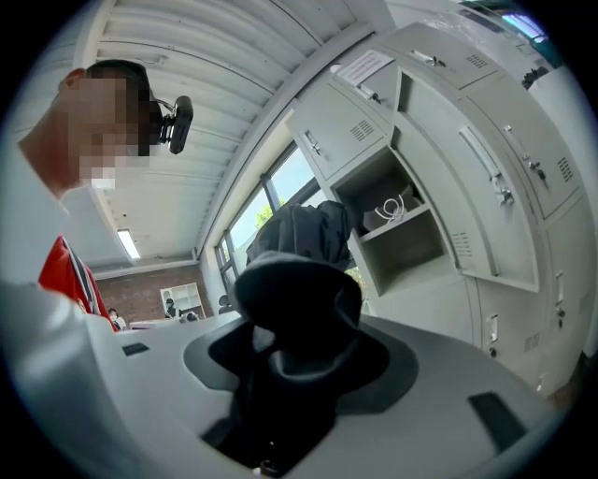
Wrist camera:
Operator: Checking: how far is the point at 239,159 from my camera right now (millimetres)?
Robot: 1608 millimetres
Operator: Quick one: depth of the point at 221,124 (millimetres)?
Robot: 1264 millimetres
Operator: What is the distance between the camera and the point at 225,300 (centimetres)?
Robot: 200.4 centimetres
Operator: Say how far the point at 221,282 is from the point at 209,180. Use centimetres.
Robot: 245.6 centimetres
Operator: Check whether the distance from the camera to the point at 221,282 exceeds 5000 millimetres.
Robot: no
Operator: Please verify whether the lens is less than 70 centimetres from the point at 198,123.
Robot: no
